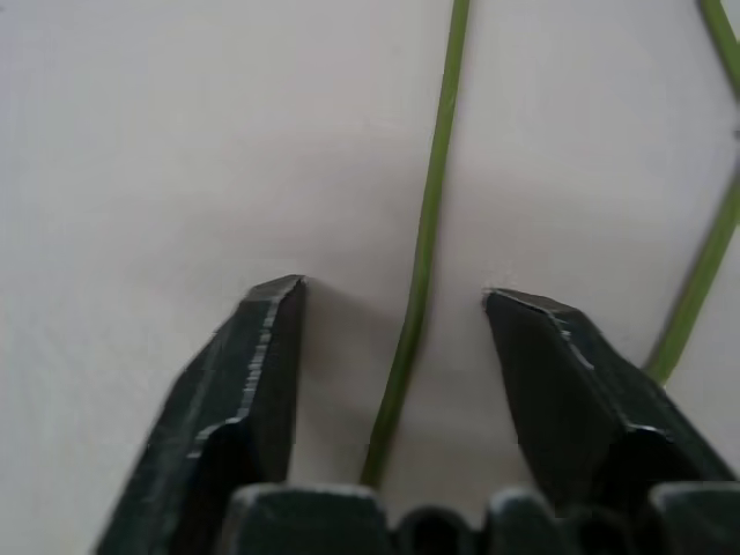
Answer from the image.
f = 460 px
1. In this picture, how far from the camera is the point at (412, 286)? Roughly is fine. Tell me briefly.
The point at (412, 286) lies at roughly 10 cm from the camera.
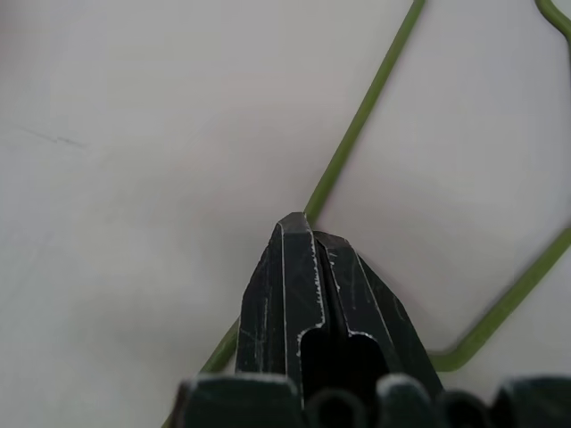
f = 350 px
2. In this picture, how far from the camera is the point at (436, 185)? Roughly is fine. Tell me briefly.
The point at (436, 185) lies at roughly 10 cm from the camera.
